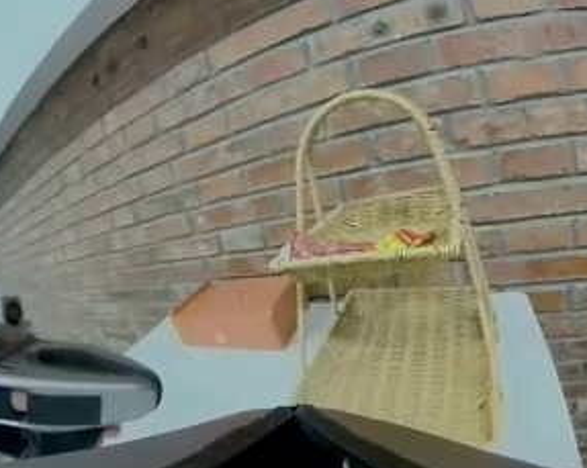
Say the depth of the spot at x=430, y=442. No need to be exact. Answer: 7 centimeters
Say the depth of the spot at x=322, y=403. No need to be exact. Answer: 34 centimeters
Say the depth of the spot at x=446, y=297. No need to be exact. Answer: 43 centimeters
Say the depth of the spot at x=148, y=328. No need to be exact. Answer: 94 centimeters
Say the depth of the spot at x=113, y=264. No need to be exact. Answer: 90 centimeters
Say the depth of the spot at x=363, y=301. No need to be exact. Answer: 49 centimeters
